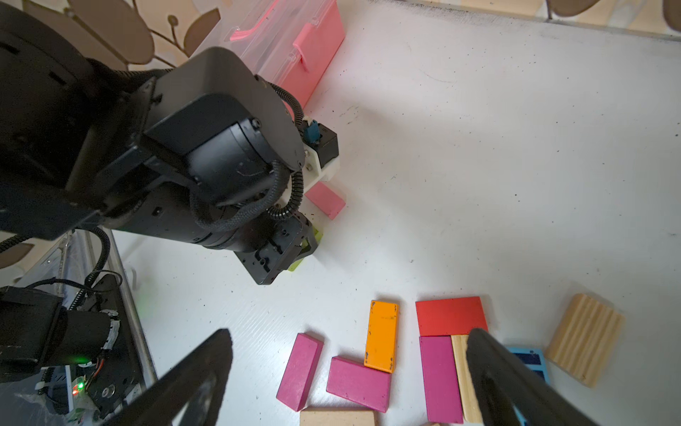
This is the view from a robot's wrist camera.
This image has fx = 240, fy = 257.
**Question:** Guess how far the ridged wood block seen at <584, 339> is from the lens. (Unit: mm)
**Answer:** 194

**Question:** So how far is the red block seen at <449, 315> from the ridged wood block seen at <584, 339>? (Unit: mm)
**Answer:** 102

